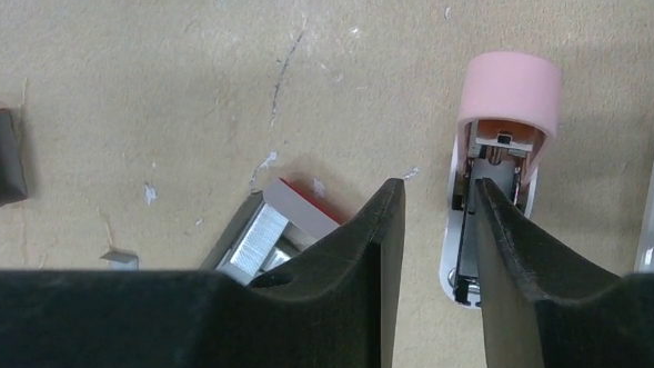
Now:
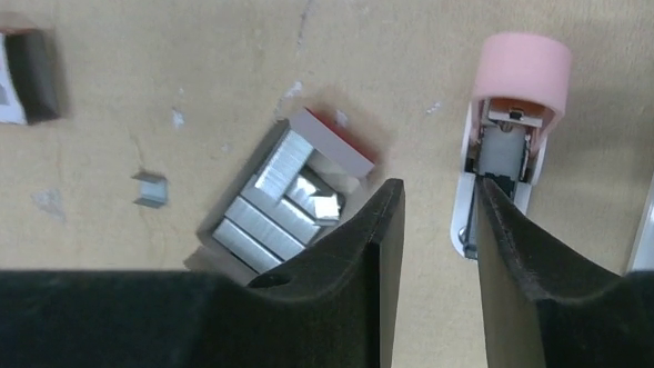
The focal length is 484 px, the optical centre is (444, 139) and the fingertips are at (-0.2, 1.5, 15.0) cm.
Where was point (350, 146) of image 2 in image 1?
[327, 216]
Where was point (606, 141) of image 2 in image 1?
[591, 197]
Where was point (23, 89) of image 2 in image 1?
out of view
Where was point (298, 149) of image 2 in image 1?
[274, 222]
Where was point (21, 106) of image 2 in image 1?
out of view
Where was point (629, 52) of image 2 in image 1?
[606, 108]
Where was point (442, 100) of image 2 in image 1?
[420, 165]
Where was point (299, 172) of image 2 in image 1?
[275, 245]
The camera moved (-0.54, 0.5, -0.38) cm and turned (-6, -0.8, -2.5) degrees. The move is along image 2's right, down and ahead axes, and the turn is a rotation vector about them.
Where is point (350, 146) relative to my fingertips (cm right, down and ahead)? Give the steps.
Same point in image 1: (327, 216)
Lens distortion: small
Without the rotation = (327, 216) rotated by (6, 0.8, 2.5) degrees = (333, 160)
Parallax in x = 333 - 350 = -17 px
Pixels from centre = 333 - 444 = -111 px
Depth = (focal length * move right - pixels from centre * move ahead) / parallax = (484 * (-0.54) - (-111) * (-0.38)) / (-17) = (-261.36 - 42.18) / (-17) = -303.54 / (-17) = 17.9 cm
Right of the camera = (x - centre x) * depth / focal length = (350 - 444) * 17.9 / 484 = -3.5 cm
Down from the camera = (y - centre y) * depth / focal length = (146 - 139) * 17.9 / 484 = 0.3 cm
Offset = (right, down, depth) - fingertips = (-3.5, 0.3, 17.9) - (-0.2, 1.5, 15.0) = (-3.3, -1.2, 2.9) cm
Is that point where the fingertips would close? no
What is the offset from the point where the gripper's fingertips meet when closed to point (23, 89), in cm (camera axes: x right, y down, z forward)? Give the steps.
Same point in image 1: out of view, so can't triangulate
Depth ~ 19.0 cm
Right of the camera ~ -16.8 cm
Down from the camera ~ -2.0 cm
Offset = (right, down, depth) - fingertips = (-16.8, -2.0, 19.0) - (-0.2, 1.5, 15.0) = (-16.6, -3.5, 4.0) cm
Is that point where the fingertips would close? no
